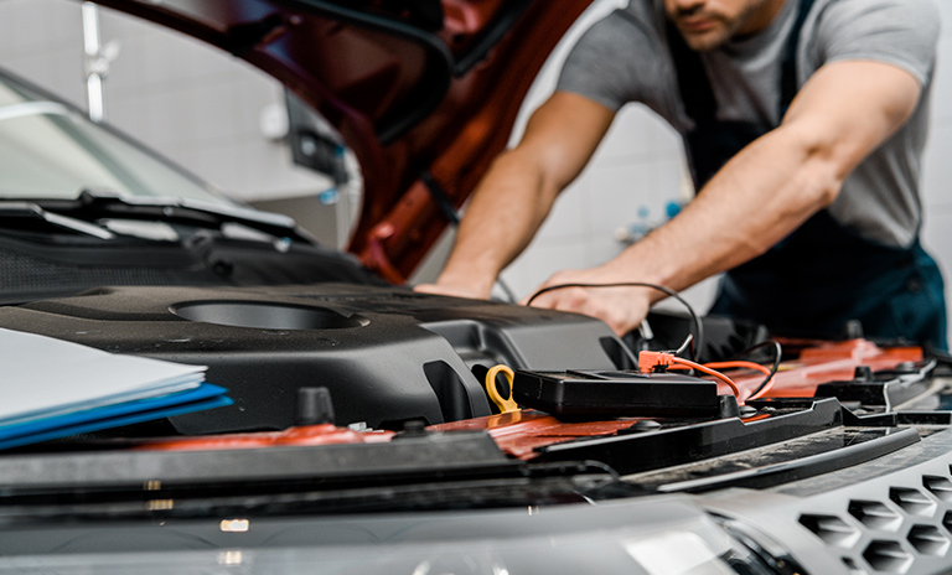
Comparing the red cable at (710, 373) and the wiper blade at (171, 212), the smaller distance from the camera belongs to the red cable.
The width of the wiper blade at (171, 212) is 0.1ft.
